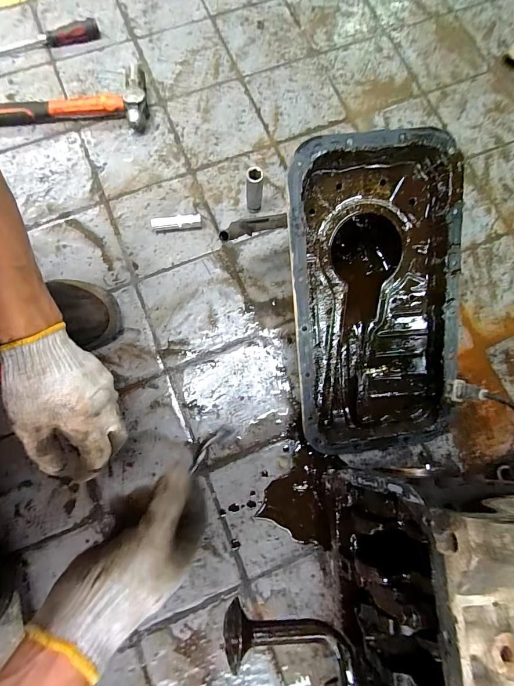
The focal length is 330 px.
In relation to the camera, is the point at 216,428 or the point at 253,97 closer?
the point at 216,428

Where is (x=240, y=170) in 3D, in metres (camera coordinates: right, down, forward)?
(-0.029, -0.298, 0.574)

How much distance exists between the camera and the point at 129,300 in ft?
1.701

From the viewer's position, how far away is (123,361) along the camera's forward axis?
50.0 centimetres

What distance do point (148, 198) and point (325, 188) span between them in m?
0.312

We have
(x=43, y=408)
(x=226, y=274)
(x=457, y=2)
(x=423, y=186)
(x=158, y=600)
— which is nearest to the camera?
(x=158, y=600)

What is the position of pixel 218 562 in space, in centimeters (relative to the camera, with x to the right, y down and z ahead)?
(-5.2, 29.6, 44.7)

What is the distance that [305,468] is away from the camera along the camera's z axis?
0.472m

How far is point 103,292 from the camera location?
485mm

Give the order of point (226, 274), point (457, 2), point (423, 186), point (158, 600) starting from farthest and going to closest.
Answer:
point (457, 2) > point (226, 274) > point (423, 186) > point (158, 600)

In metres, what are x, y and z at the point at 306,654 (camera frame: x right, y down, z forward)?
(0.064, 0.406, 0.431)

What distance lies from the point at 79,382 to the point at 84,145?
0.464 metres

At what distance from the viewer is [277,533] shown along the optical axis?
1.505 ft

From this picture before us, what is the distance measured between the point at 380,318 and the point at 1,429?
1.850 feet

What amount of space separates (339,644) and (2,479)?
464mm

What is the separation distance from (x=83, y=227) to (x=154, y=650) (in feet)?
2.018

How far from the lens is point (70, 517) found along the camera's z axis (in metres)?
0.454

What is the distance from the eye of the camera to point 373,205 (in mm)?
413

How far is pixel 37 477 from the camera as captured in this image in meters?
0.463

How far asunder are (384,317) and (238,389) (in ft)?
0.764

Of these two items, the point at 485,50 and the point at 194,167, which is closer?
the point at 194,167

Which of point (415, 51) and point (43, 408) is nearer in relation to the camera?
point (43, 408)

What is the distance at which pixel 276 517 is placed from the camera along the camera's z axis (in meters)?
0.463
